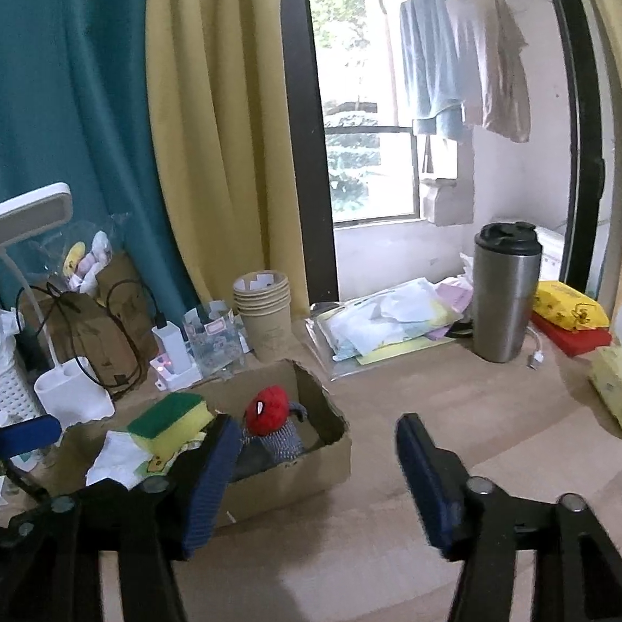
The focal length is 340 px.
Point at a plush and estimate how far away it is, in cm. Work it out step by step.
Position in the image: (268, 408)
Endpoints: (247, 405), (300, 439)
Size in the image = √((300 − 247)² + (439 − 405)²) = 63 px
True size ≈ 5.5 cm
Distance = focal length × true size / size in the image = 340 × 5.5 / 63 = 29.7 cm
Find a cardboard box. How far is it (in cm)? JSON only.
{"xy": [315, 465], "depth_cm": 24.3}
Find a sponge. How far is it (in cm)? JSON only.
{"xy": [169, 418], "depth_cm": 25.4}
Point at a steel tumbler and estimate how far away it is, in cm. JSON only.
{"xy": [503, 290], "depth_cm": 34.6}
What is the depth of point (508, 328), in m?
0.37
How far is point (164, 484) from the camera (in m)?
0.08
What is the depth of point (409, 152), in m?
1.95
